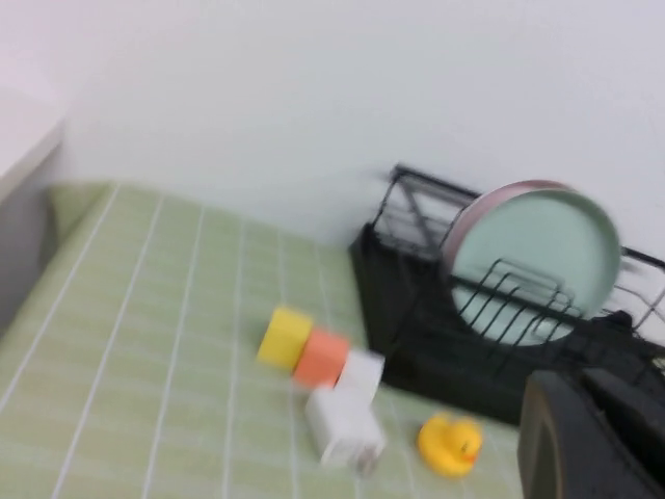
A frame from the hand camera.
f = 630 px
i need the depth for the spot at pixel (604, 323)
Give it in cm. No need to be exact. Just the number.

89

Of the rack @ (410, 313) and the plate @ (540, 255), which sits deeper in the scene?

plate

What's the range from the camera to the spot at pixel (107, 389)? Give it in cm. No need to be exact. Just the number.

44

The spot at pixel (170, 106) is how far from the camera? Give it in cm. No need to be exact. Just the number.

74

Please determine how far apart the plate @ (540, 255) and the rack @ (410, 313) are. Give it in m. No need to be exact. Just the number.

0.22

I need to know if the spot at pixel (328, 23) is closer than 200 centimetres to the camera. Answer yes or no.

yes

